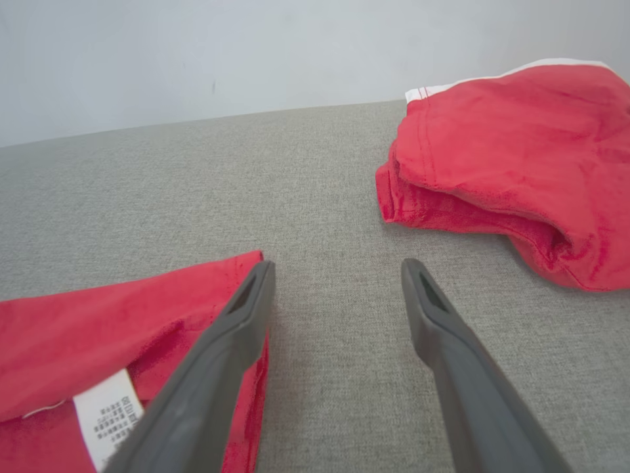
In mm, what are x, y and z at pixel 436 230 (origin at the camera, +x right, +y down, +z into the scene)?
(72, -4, 187)

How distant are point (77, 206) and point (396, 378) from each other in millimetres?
267

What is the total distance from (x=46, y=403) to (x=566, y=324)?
227mm

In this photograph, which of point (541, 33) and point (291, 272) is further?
point (541, 33)

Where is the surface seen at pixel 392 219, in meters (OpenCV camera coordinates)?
(0.043, -0.010, 0.178)

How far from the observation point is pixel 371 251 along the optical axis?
0.184m

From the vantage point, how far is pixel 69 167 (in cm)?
33.3

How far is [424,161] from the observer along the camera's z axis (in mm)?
163

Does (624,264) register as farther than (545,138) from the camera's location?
No

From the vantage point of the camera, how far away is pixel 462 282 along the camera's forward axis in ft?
0.521

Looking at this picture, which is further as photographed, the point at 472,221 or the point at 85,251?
the point at 85,251

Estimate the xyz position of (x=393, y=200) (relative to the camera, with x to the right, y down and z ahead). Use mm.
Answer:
(43, -20, 174)

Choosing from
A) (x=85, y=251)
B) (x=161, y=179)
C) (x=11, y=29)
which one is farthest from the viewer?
(x=11, y=29)

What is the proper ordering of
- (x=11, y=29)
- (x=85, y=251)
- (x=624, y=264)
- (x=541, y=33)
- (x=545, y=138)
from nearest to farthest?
(x=624, y=264) → (x=545, y=138) → (x=85, y=251) → (x=541, y=33) → (x=11, y=29)

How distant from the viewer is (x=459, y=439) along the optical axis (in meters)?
0.060

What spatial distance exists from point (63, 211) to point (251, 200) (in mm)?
148

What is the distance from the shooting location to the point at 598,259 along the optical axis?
0.135 meters

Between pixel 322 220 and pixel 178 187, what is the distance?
126mm

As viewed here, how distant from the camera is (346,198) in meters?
0.224

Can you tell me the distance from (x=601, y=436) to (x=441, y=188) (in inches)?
4.75

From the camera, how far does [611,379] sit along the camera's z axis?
0.378ft

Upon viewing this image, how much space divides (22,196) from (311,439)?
0.324 meters

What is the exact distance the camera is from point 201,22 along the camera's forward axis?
49.5 cm
